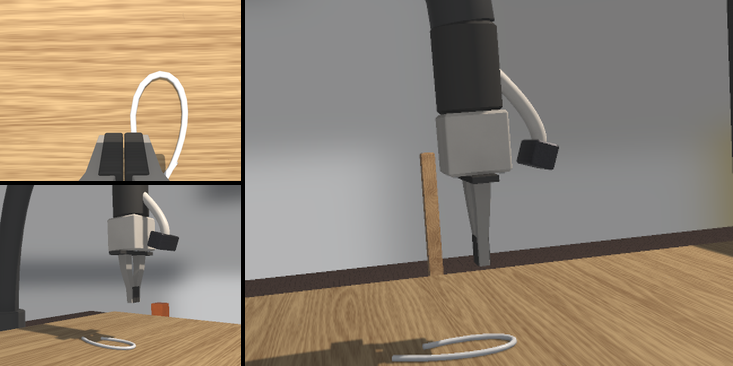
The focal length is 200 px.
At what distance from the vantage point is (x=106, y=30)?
0.143 m

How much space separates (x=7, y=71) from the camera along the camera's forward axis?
15.5 cm

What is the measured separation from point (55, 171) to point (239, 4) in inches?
7.89

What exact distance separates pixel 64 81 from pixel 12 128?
64mm

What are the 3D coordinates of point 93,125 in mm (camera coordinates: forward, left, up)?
(168, 23, -29)

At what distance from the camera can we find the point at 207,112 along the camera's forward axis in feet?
0.529

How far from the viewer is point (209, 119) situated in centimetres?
16.3

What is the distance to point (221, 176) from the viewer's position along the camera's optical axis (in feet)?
0.593

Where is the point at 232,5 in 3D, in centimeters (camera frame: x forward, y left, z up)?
(13.6, -7.8, 5.9)

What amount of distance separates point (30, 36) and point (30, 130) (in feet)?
0.254

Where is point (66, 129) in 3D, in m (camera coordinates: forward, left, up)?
(0.169, 0.045, -0.033)

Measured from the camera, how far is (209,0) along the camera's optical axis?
0.135 m

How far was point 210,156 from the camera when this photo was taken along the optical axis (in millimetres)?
174

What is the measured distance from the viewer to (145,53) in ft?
0.485

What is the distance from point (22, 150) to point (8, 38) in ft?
0.314

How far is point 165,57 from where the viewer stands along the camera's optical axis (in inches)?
5.84

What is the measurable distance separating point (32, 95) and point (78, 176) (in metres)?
0.085
